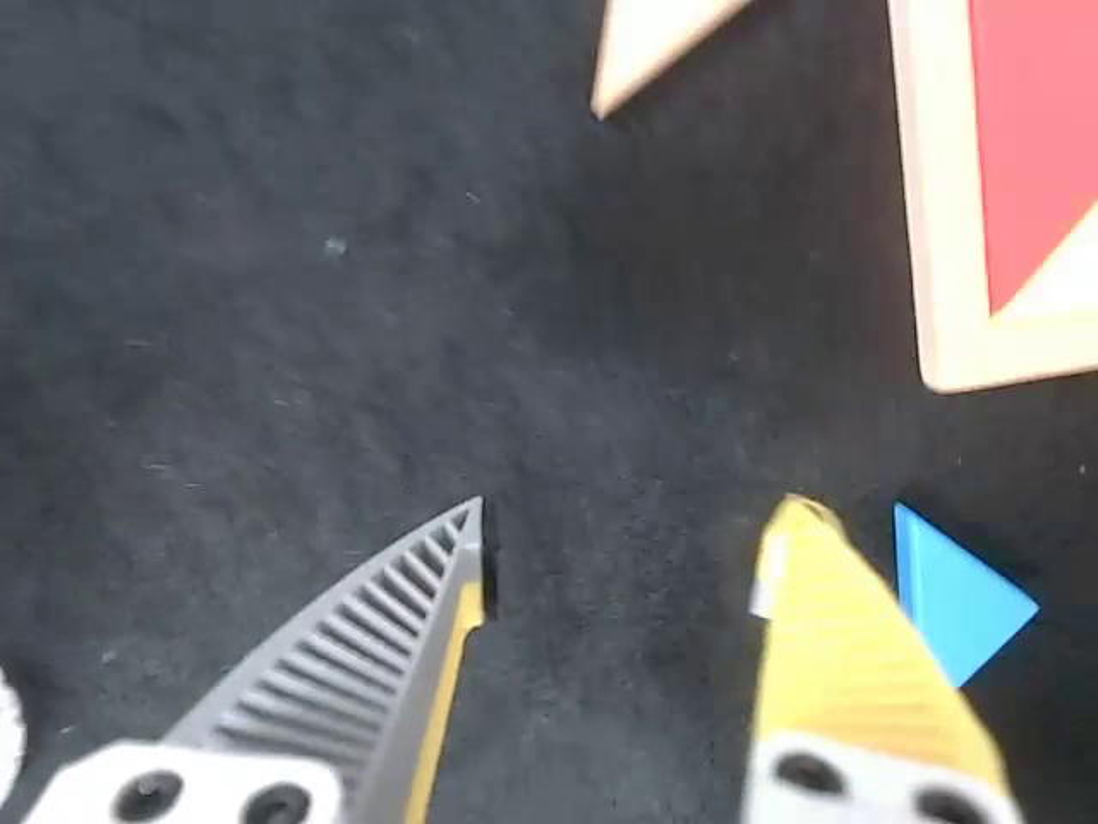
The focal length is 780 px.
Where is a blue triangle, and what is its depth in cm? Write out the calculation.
Position in the image: (958, 593)
Edges: (896, 539), (1001, 650)
Size in the image = √((1001 − 896)² + (650 − 539)²) = 153 px
True size ≈ 3.1 cm
Distance = focal length × true size / size in the image = 780 × 3.1 / 153 = 15.8 cm
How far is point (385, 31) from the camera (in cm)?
14.5
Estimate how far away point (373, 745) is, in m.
0.079
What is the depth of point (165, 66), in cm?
15.0
